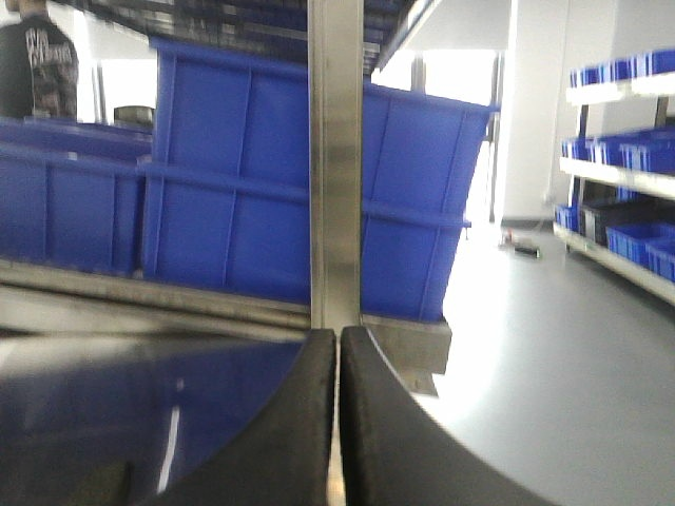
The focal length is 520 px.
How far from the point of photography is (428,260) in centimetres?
73.5

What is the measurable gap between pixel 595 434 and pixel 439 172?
1.637 meters

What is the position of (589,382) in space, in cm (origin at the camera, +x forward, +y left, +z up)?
(227.1, -109.5, -62.8)

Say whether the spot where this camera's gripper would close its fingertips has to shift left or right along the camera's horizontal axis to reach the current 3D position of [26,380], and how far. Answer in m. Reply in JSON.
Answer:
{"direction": "left", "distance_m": 0.321}

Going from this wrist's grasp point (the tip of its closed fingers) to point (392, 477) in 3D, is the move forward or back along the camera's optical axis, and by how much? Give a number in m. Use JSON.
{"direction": "back", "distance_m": 0.056}

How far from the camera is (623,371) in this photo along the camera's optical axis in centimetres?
236.5

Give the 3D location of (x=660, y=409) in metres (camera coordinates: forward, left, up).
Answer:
(2.052, -1.272, -0.675)

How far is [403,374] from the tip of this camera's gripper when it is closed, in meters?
0.645

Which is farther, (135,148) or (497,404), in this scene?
(497,404)

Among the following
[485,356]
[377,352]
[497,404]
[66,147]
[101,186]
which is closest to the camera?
[377,352]

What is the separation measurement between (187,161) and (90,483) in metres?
0.440

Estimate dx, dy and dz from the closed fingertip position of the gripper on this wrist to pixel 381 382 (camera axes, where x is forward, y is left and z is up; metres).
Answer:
(-0.028, -0.008, 0.004)

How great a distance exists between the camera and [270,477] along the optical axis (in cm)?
6.4

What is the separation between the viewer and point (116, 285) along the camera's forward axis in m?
0.701

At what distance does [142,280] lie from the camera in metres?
0.714

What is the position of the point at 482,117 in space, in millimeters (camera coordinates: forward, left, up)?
(684, -192, 157)

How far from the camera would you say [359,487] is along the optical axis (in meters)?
0.078

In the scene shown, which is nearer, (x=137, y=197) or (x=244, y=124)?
(x=244, y=124)

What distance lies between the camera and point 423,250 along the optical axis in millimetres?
731

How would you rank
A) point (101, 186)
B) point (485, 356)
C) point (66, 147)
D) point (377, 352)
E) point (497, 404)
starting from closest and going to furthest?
point (377, 352), point (101, 186), point (66, 147), point (497, 404), point (485, 356)

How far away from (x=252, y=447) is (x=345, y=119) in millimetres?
557

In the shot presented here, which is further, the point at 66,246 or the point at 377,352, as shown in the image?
the point at 66,246

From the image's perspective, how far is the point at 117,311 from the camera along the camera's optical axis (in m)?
0.672

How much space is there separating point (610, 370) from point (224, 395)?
92.12 inches

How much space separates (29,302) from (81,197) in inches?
6.87

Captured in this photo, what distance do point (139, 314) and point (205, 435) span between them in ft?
0.896

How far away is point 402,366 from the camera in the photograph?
721mm
